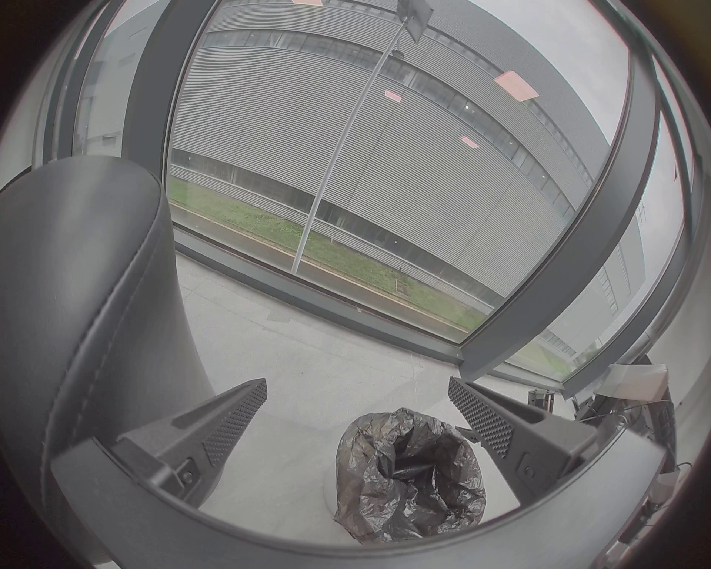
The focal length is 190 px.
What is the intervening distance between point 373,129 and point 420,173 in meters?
0.164

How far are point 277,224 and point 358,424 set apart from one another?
21.73 inches

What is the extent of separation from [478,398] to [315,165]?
0.552 metres

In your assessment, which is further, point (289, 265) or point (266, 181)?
point (289, 265)

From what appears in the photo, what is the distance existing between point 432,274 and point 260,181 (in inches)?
23.50

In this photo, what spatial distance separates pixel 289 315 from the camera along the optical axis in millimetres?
576

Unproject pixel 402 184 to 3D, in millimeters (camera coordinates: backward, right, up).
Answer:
(-460, 121, 266)

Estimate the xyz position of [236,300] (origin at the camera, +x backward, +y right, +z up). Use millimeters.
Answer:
(-525, -364, -42)

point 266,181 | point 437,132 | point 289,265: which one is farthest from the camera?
point 289,265

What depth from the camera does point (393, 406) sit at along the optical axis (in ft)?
1.646

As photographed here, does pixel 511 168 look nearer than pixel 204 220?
Yes

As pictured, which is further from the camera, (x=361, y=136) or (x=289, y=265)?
(x=289, y=265)

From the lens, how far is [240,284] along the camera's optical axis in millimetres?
569

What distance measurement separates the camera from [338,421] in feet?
1.359

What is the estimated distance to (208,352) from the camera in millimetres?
382

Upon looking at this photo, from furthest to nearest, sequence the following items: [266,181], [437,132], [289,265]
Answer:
[289,265] > [266,181] > [437,132]

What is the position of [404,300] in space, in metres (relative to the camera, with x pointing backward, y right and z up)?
(-0.665, 0.168, -0.050)

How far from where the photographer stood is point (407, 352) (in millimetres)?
674

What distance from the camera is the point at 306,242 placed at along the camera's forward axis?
578 millimetres

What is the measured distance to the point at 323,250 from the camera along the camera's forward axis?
587 mm

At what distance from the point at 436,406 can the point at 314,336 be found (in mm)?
466

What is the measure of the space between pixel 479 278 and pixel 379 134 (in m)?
0.538

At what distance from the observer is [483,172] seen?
412 mm
